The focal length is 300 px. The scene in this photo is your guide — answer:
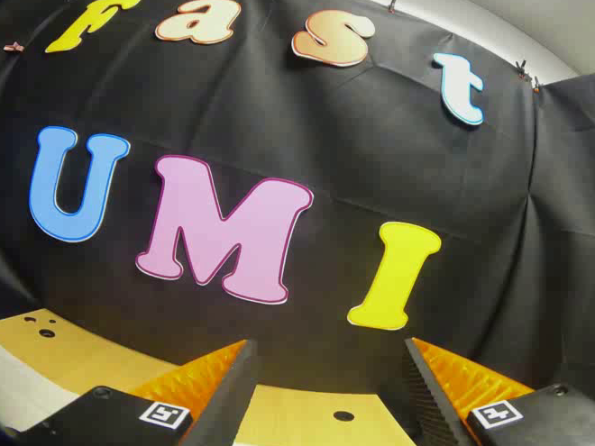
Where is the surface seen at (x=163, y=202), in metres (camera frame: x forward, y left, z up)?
(0.633, 0.317, 0.054)

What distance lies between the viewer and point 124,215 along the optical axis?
2.050 ft

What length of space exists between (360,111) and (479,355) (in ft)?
2.94

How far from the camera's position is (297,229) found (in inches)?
26.04

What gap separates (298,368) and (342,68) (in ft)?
2.98

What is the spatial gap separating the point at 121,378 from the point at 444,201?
1002 mm

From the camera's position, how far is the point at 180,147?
2.090 feet

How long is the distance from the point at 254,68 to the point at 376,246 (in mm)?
596

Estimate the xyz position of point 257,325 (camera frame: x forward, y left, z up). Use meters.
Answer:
(0.675, 0.103, -0.288)

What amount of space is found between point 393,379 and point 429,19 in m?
1.47

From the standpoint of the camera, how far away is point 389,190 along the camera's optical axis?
2.202 feet

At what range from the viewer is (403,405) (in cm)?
67.7

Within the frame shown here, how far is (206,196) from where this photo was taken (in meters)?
0.64

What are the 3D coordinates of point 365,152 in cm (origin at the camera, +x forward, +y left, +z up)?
(66.2, -16.1, 19.2)

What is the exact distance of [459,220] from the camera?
690mm

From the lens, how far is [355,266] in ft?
2.21

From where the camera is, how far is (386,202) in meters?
0.67

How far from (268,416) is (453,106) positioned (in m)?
1.06
